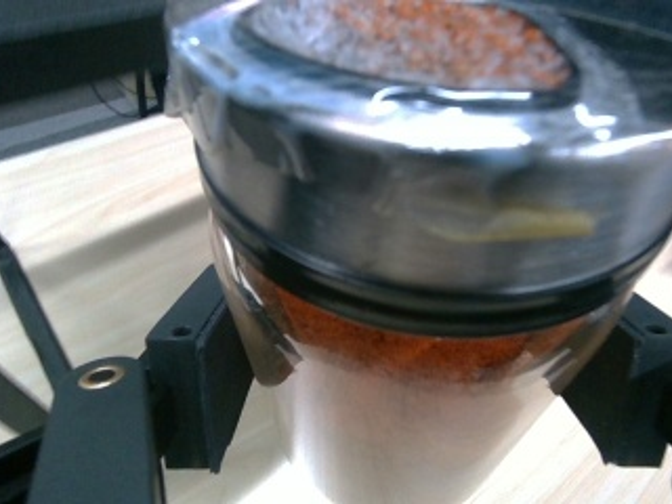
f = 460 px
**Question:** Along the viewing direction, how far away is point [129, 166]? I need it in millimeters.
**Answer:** ~379 mm

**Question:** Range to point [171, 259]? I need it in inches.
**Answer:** ~12.4 in

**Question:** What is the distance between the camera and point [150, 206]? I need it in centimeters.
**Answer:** ~34.8 cm

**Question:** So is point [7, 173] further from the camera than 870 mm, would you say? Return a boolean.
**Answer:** false

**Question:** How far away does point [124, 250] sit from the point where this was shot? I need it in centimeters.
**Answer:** ~31.8 cm

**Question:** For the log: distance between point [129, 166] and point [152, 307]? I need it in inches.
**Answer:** ~5.8 in

